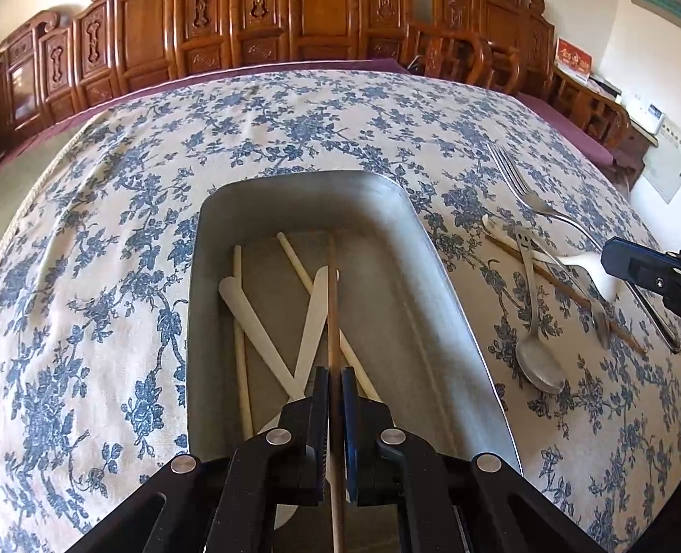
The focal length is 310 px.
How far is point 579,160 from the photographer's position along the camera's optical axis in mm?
423

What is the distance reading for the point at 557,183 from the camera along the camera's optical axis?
33.5 centimetres

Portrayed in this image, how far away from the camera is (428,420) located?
0.495 feet

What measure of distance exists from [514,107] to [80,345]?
815 millimetres

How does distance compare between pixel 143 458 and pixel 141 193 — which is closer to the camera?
pixel 143 458

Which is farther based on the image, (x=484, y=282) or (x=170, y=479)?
(x=484, y=282)

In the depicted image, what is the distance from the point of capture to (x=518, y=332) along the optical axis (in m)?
0.189

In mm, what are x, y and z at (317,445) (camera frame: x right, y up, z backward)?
(-6, -46, -75)

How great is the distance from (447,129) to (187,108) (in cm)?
39.2

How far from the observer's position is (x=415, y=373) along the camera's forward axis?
16.7cm

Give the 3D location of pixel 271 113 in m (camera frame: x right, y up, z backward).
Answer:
(-0.090, 0.219, -0.364)

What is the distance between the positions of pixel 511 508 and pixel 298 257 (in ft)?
0.613

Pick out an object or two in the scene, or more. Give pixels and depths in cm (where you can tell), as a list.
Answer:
- brown wooden chopstick (334, 310)
- metal spoon (539, 360): 17.3 cm
- grey metal tray (441, 280): 14.5 cm
- floral tablecloth (86, 260): 20.1 cm

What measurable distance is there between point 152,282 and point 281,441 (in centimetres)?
17.4

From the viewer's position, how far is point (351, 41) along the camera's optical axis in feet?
3.114

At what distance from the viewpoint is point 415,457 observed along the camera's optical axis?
0.066m

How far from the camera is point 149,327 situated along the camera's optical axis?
0.560ft

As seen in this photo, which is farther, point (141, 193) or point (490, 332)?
point (141, 193)
